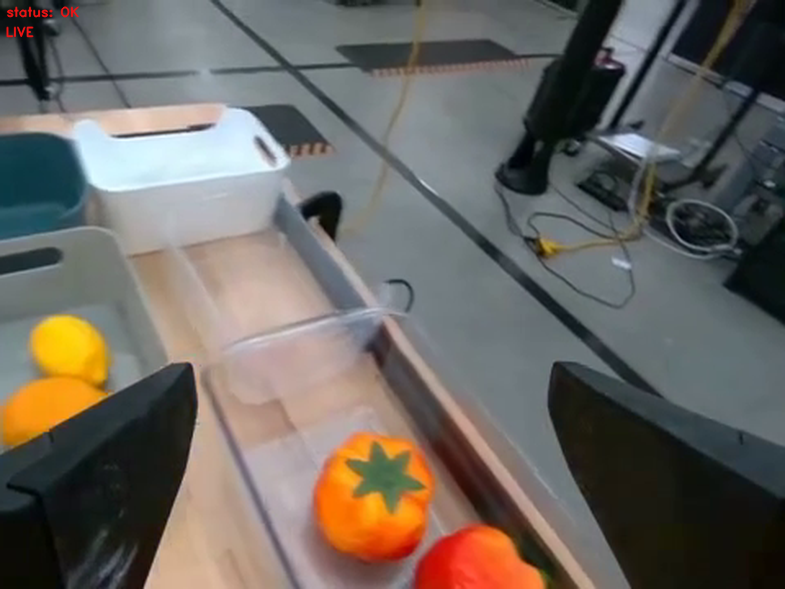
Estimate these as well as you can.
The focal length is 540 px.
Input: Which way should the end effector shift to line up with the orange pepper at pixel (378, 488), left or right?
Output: right
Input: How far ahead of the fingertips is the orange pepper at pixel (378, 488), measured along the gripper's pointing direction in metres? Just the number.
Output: 0.165
